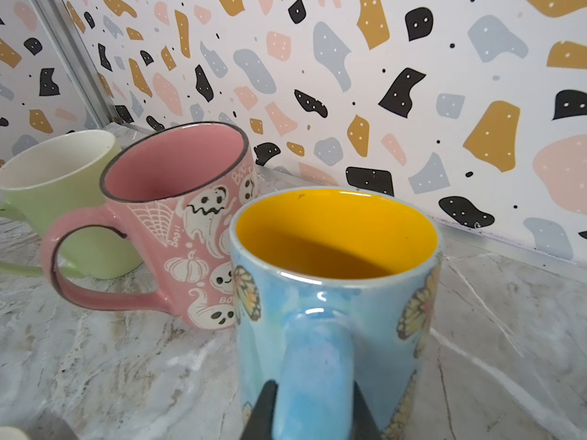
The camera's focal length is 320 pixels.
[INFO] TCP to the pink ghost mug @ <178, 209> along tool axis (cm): 8.6
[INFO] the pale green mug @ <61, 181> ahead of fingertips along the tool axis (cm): 14.4
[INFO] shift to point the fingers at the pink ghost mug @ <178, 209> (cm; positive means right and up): (-6.6, 1.7)
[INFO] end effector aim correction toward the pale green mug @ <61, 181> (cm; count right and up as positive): (-16.8, 1.0)
